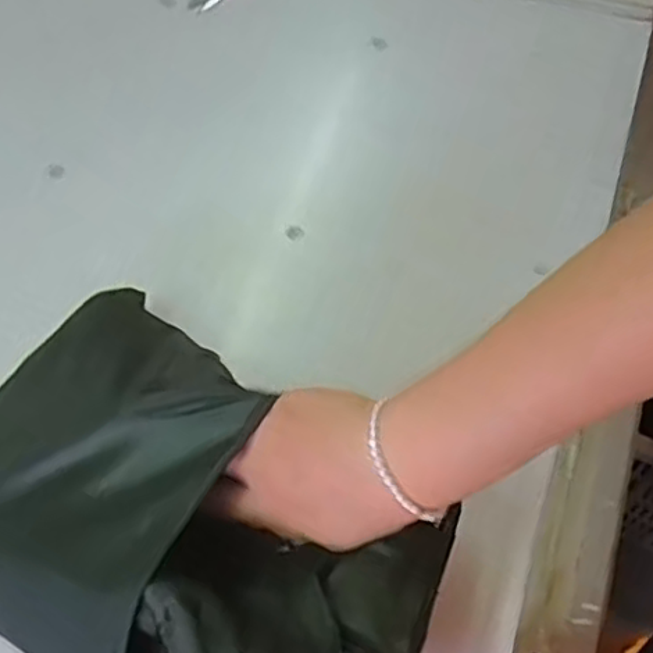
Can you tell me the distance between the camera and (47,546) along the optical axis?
392mm

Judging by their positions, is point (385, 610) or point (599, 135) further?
point (599, 135)

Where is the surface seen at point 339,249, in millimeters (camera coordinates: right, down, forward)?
(10, -61, 648)

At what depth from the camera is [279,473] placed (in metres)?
0.389

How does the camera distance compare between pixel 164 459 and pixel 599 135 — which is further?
pixel 599 135

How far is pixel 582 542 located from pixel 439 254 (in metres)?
0.241

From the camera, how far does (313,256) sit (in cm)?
64.8

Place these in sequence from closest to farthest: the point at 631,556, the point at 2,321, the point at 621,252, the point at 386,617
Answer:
1. the point at 621,252
2. the point at 386,617
3. the point at 2,321
4. the point at 631,556

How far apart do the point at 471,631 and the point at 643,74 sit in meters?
0.550

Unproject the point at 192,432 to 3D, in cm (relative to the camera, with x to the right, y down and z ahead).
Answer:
(-6.7, 5.3, 40.1)

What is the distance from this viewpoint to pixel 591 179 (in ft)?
2.261

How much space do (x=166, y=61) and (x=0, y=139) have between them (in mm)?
169

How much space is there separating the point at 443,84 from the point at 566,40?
0.121 meters

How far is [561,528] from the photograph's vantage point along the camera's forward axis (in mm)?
530

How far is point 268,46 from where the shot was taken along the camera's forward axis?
0.770 m

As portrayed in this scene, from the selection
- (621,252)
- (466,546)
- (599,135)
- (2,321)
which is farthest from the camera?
(599,135)

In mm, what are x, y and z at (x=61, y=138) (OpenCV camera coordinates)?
(-237, -168, 726)

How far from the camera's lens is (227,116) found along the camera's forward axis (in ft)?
2.365

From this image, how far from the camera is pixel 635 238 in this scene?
301mm

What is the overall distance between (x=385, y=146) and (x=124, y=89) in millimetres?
254

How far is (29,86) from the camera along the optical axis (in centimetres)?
76.8

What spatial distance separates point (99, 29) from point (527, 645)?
0.671m
